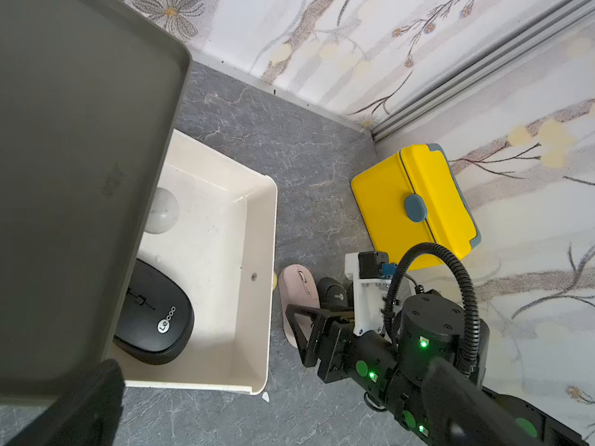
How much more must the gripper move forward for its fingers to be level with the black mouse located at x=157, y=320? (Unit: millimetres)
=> Looks like 114 mm.
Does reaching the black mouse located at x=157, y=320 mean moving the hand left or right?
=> Left.
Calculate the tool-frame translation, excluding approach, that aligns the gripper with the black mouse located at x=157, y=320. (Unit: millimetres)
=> It's 88 mm left and 100 mm down.
